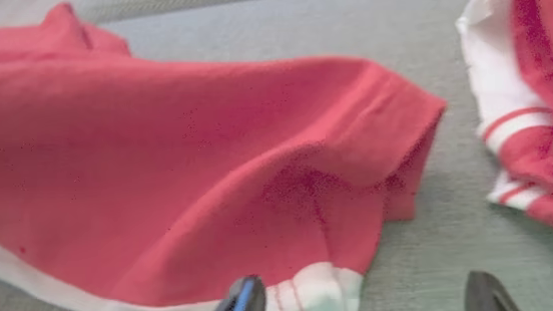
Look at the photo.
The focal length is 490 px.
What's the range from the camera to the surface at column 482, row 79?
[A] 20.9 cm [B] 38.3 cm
[A]
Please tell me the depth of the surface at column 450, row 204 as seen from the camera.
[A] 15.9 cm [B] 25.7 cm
[A]
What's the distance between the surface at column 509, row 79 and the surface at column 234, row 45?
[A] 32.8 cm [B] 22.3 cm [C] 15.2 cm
[C]
